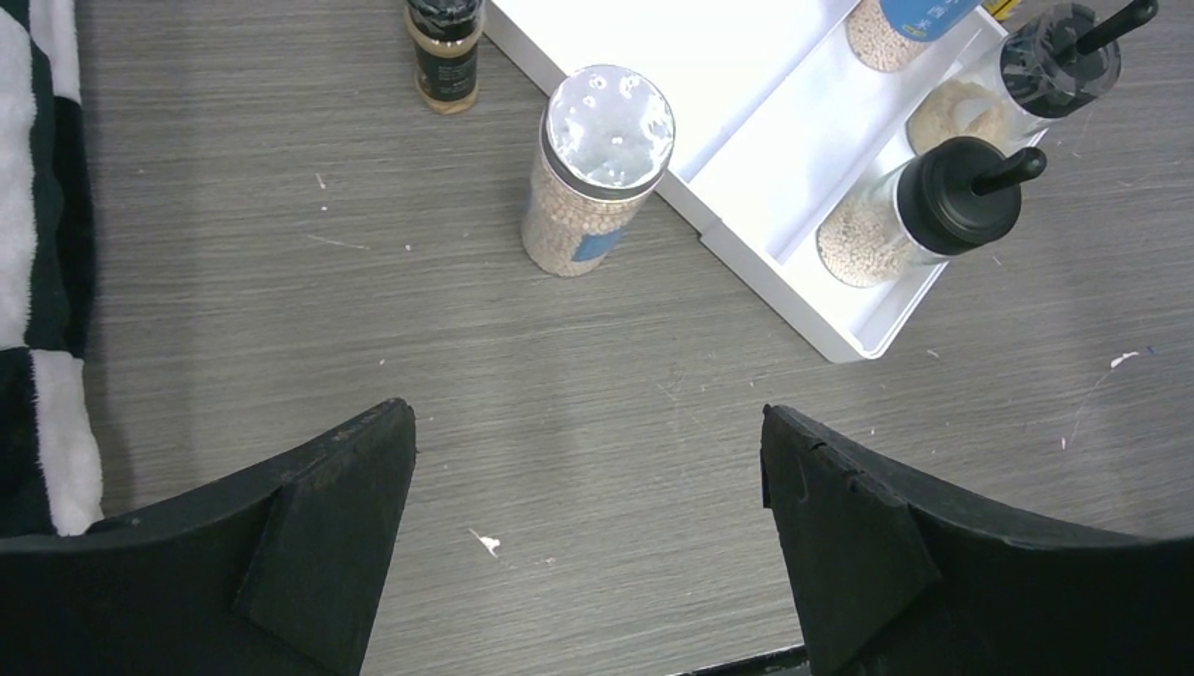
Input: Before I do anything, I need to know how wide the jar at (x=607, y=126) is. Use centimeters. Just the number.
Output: 5.3
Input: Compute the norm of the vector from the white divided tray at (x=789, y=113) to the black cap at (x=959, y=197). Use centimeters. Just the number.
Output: 15.6
